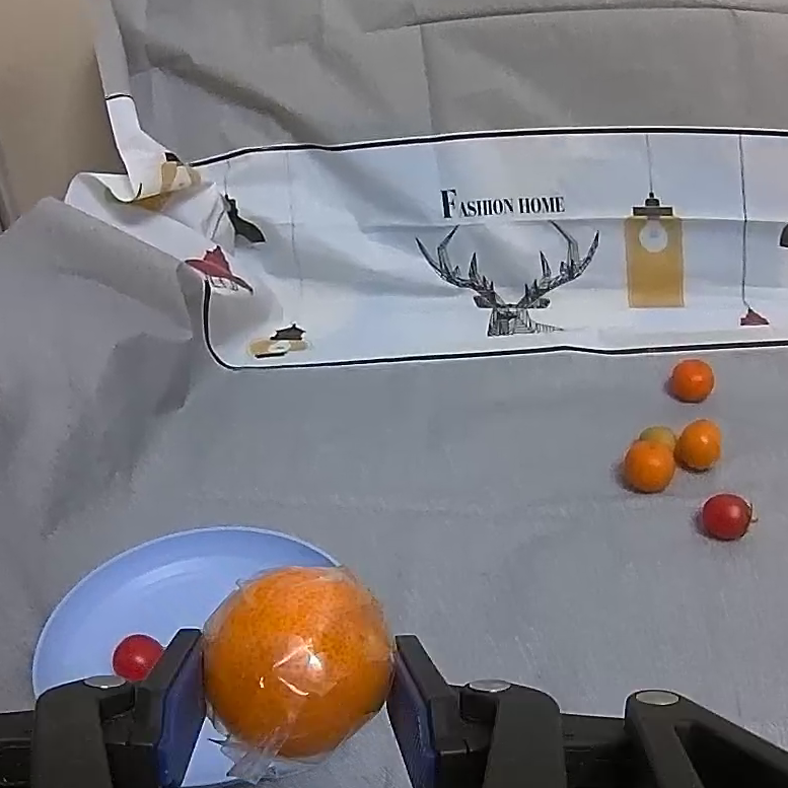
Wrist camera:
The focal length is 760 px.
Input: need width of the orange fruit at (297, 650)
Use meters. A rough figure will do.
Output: About 0.03 meters.
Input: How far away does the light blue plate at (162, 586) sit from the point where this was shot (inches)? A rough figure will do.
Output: About 19 inches.
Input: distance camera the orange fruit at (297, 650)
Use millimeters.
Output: About 124 millimeters.
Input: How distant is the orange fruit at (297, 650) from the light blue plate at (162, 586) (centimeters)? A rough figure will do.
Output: About 38 centimeters.
